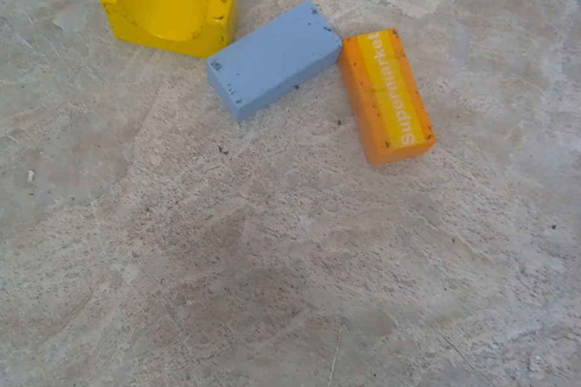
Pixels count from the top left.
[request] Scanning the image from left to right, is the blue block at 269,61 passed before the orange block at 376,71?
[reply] yes
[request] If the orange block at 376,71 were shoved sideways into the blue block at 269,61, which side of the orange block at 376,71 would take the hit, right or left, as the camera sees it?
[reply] left
